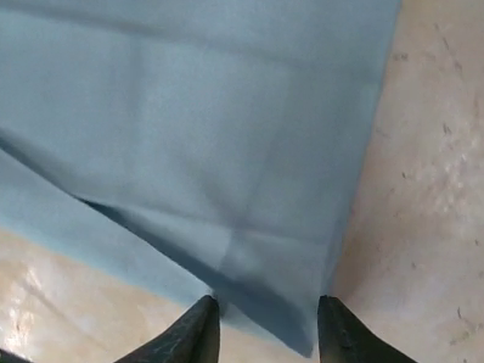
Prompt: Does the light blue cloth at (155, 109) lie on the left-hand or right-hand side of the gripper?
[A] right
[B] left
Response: [B] left

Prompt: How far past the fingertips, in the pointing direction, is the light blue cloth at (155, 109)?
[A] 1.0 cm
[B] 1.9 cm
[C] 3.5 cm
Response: [C] 3.5 cm

